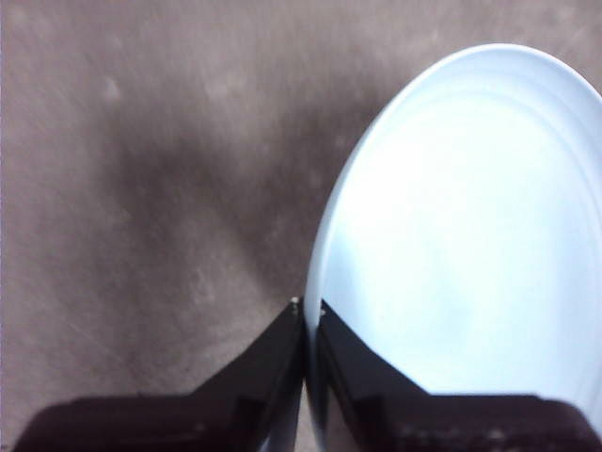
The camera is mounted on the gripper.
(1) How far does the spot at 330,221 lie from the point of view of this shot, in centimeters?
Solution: approximately 13.3 centimeters
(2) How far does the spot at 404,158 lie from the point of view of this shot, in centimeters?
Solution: approximately 16.1 centimeters
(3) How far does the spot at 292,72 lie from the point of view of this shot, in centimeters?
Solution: approximately 33.1 centimeters
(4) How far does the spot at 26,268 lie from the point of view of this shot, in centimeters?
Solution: approximately 26.3 centimeters
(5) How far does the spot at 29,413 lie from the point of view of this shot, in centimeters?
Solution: approximately 24.3 centimeters
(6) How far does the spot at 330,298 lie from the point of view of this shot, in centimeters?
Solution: approximately 14.3 centimeters
